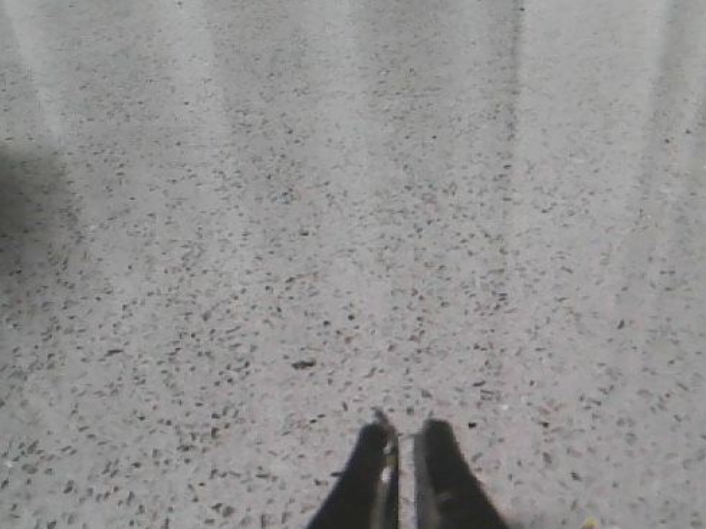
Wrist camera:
Judging by eye, the spot at 294,278 is 22.5 cm from the camera.
Looking through the camera, the spot at 46,173 is about 30.0 cm away.
Of the spot at 401,180 and the spot at 291,403, the one farther from the camera is the spot at 401,180.
Judging by eye, the spot at 642,153 is 27.3 cm from the camera.
